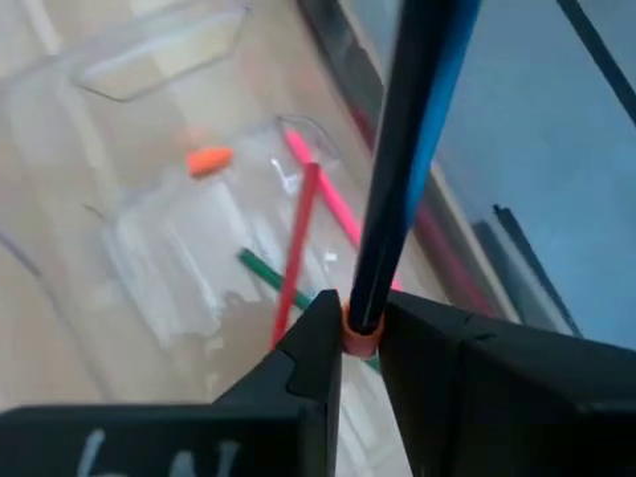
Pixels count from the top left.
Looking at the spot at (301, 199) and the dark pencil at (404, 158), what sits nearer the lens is the dark pencil at (404, 158).
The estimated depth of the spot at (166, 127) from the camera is 25.9 cm.
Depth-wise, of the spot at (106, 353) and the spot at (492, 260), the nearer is the spot at (106, 353).
